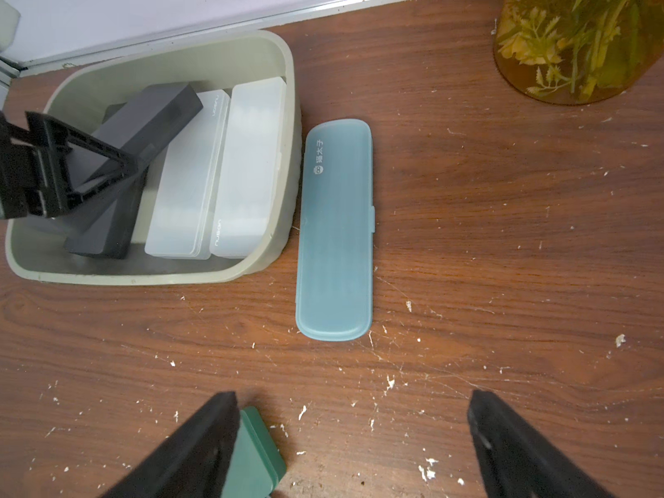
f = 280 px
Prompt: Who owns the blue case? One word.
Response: Unknown

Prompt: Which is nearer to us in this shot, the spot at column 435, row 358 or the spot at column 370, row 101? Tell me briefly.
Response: The spot at column 435, row 358.

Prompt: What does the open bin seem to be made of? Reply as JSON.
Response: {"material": "plastic"}

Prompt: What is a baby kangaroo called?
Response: A joey

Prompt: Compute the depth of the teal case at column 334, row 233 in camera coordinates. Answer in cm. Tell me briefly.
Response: 28.2 cm from the camera.

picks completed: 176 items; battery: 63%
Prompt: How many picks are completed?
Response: 176 items have been picked so far.

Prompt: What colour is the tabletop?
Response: Reddish brown

